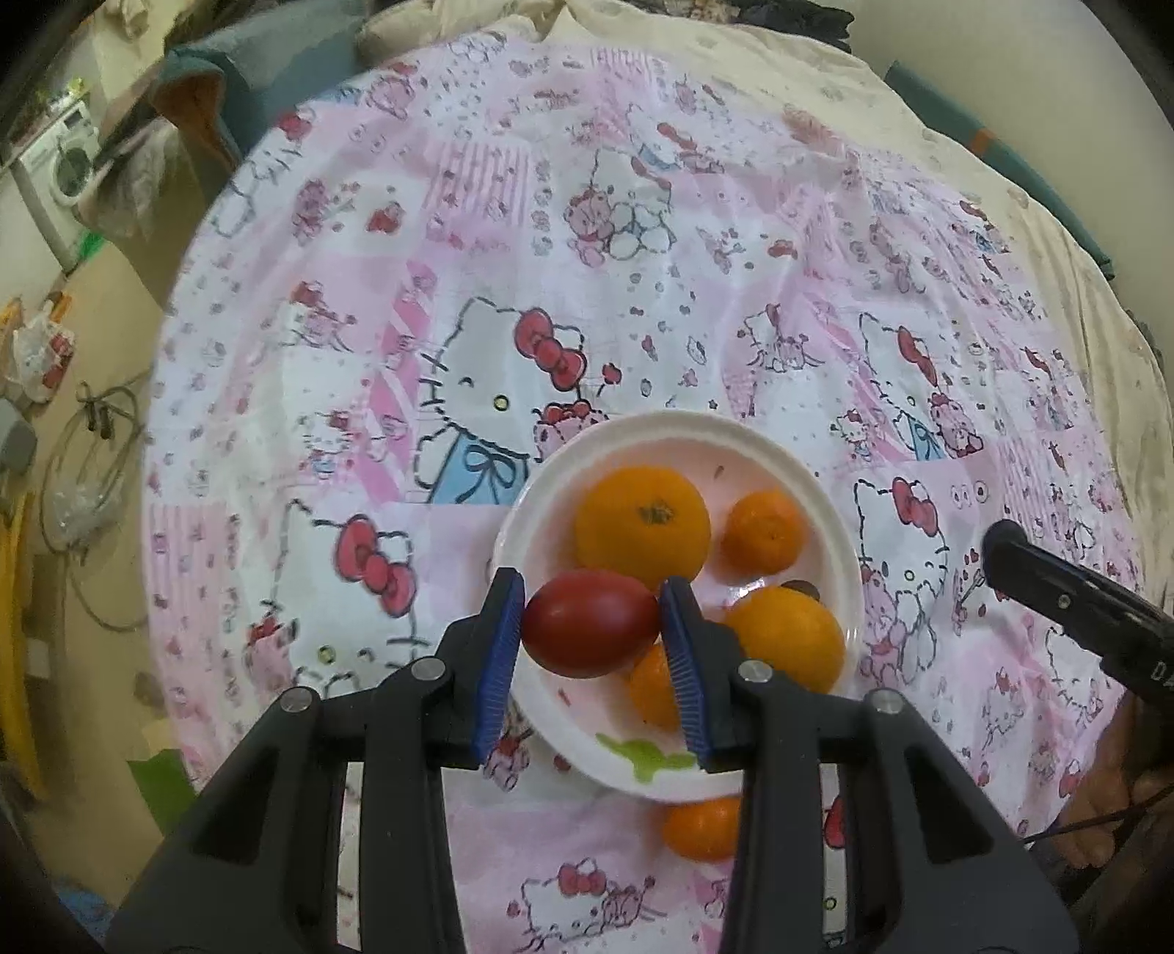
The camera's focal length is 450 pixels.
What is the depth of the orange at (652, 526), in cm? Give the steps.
Real size ≈ 6.0 cm
Opposite edges: (582, 502), (709, 547)
Size in the image = √((709 - 582)² + (547 - 502)²) = 135 px
Depth = focal length · real size / size in the image = 450 · 6.0 / 135 = 20.0 cm
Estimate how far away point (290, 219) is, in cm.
23.0
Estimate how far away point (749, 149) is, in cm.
41.1
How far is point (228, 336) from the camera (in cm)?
21.6
